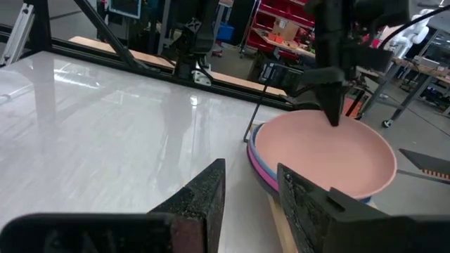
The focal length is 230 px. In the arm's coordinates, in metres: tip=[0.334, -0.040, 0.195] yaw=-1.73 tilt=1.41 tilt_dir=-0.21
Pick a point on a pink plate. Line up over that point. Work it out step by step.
Pink plate: pixel (341, 155)
Where the gripper would land: below the picture
Gap right in the picture ≈ 0.206 m
Gap up in the picture ≈ 0.203 m
Picture right, in the arm's axes = (cos(yaw), sin(yaw)) = (cos(-1.73), sin(-1.73)) = (-0.159, -0.987)
Picture up, in the arm's axes = (-sin(yaw), cos(yaw)) = (0.987, -0.159)
Move = gap right × picture right + gap up × picture up = 0.206 × (-0.159, -0.987) + 0.203 × (0.987, -0.159) = (0.168, -0.236) m
Target = tip + move = (0.334, -0.040) + (0.168, -0.236) = (0.502, -0.276) m
Length of the move = √(0.168² + (-0.236)²) = 0.290 m
Already lined up (within 0.02 m)? 0.290 ≥ 0.02, so no
